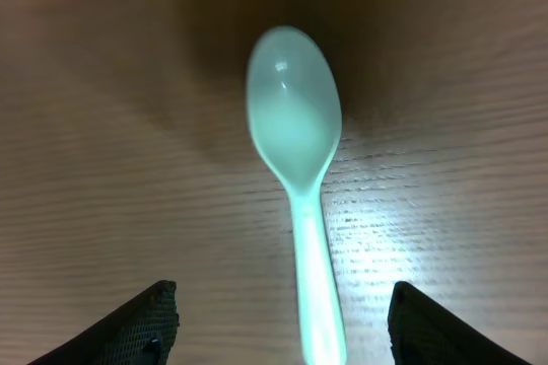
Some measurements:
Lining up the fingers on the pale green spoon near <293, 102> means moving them 0.6 cm right and 4.8 cm up.
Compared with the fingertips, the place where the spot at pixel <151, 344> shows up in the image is lower.
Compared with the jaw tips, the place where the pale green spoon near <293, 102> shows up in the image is higher.
